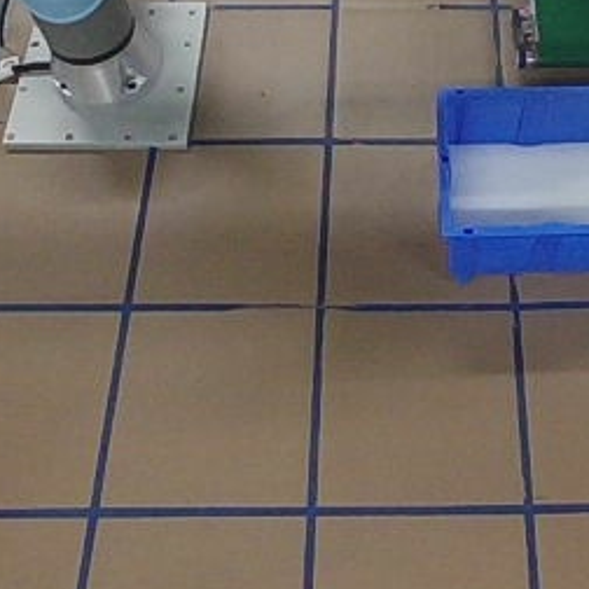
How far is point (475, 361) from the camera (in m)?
1.027
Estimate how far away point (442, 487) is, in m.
0.957
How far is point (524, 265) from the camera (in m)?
1.059
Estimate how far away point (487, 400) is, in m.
1.004
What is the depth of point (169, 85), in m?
1.216
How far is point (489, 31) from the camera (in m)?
1.275
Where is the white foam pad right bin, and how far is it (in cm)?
(494, 183), 111.4 cm
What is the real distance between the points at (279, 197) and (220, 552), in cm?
43.7
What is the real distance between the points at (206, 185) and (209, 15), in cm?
29.3
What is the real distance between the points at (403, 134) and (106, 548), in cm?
61.6
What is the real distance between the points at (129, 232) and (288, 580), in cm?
47.3
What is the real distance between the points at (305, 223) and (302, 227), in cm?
0.7
